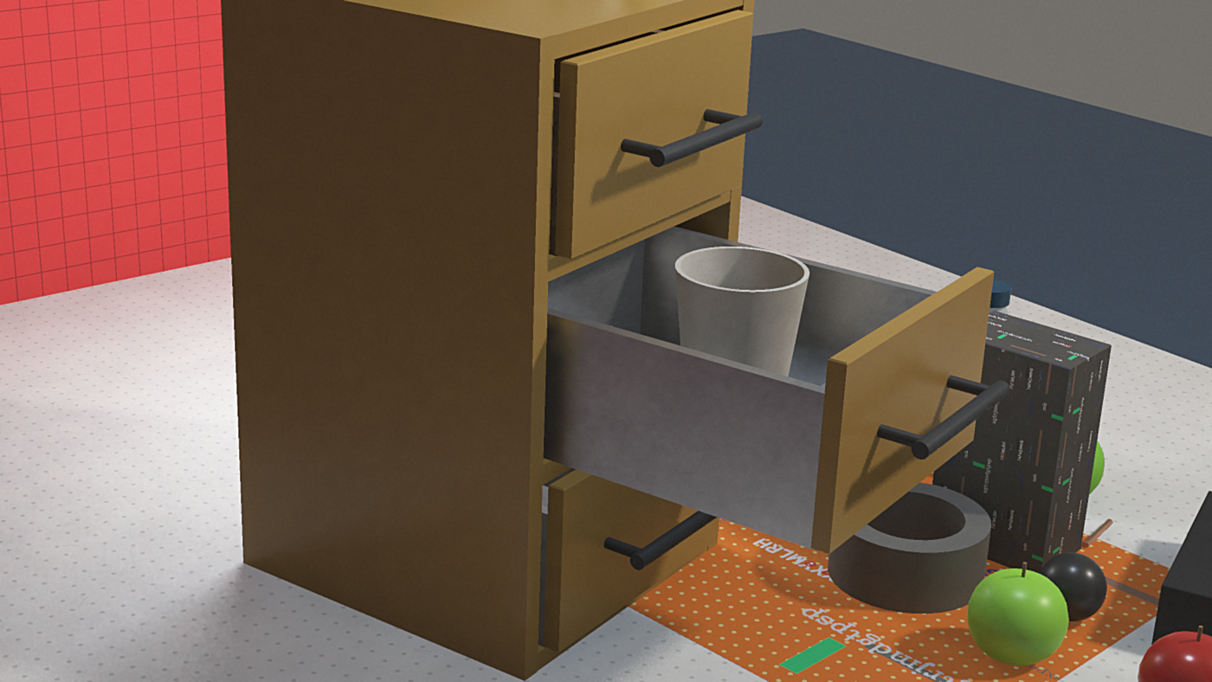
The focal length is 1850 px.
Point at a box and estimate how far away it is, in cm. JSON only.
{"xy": [1034, 440], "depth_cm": 130.8}
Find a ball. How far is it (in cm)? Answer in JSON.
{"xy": [1077, 583], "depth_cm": 125.6}
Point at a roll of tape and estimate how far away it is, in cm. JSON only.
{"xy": [917, 563], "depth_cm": 127.0}
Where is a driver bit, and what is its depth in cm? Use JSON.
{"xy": [1097, 533], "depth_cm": 139.7}
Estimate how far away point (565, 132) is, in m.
1.066
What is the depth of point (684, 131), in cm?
116.2
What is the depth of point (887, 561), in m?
1.275
